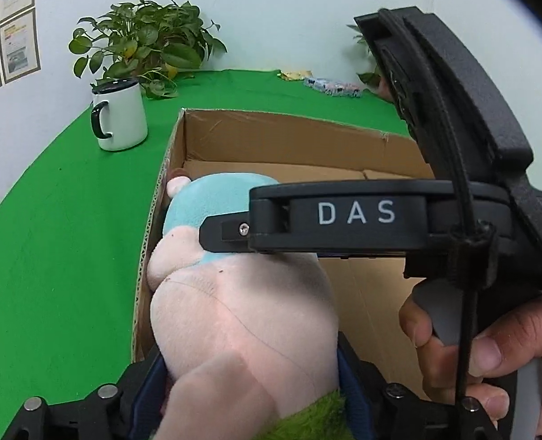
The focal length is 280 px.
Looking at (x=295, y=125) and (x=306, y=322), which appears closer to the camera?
(x=306, y=322)

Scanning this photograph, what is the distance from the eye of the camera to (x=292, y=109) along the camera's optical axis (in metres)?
0.614

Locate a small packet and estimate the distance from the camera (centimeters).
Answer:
(334,86), 79.3 centimeters

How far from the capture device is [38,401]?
49mm

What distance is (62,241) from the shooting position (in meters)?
0.238

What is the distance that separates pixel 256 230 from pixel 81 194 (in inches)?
12.99

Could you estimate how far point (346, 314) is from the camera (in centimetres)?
21.7

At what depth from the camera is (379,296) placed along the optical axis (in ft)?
0.774

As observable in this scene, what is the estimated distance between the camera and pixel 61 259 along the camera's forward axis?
0.221 meters

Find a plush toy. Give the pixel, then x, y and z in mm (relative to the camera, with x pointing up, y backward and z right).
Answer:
(244, 325), at (-36, -90, -9)

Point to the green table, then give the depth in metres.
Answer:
[39,244], 0.230 metres

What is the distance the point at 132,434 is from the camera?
0.053 metres

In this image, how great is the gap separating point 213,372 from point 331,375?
47 millimetres

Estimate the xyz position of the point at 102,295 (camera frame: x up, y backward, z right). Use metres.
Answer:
(-0.062, -0.201, -0.148)

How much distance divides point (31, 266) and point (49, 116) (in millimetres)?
1132

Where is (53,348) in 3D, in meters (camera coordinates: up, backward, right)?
(-0.099, -0.154, -0.180)

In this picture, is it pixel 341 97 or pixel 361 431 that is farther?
pixel 341 97

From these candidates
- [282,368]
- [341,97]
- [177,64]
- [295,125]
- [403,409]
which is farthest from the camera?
[341,97]

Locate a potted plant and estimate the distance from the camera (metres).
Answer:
[141,48], 0.610 metres

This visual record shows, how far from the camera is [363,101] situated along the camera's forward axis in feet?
2.759

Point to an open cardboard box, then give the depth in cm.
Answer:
(293, 133), 33.6 cm

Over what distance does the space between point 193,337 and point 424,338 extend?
9.8 centimetres

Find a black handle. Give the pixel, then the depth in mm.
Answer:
[96, 122], 330 mm
